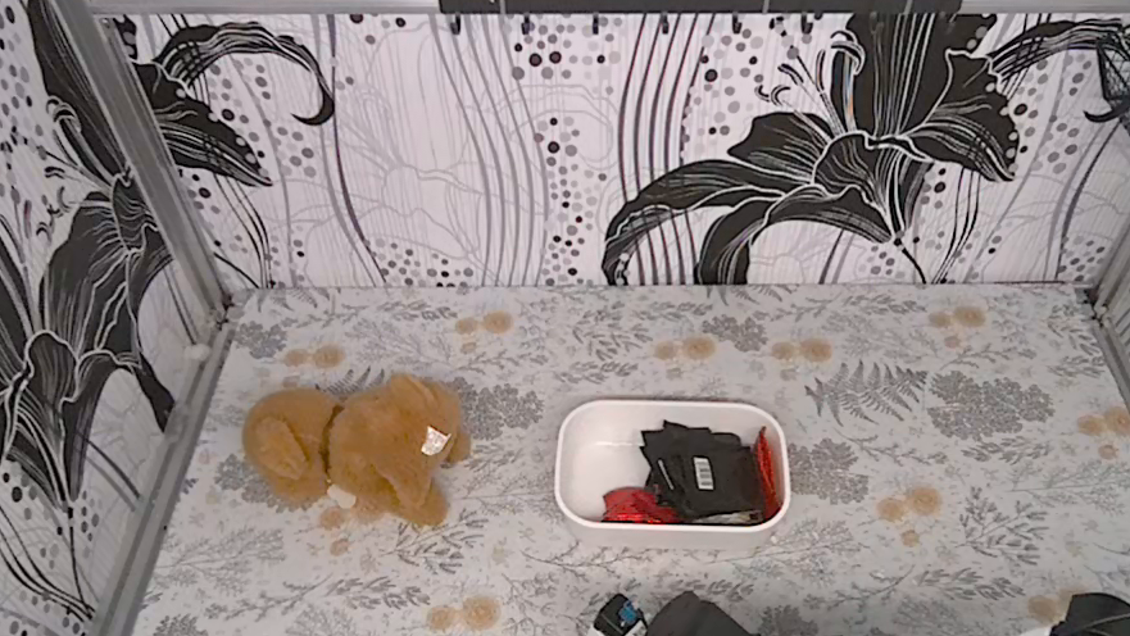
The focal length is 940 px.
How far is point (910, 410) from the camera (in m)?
1.12
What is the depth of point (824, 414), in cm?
111.7
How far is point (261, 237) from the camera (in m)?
1.20
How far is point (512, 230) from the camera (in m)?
1.20
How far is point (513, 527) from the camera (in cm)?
102.2
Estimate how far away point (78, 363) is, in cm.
97.3
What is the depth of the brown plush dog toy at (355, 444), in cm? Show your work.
True size: about 13.3 cm
Endpoints: (342, 503), (368, 384)
Apparent size = sqrt((368 - 342)^2 + (503 - 384)^2) = 122 px
Distance from the camera = focal length * true size / apparent size = 940 * 13.3 / 122 = 102.5 cm
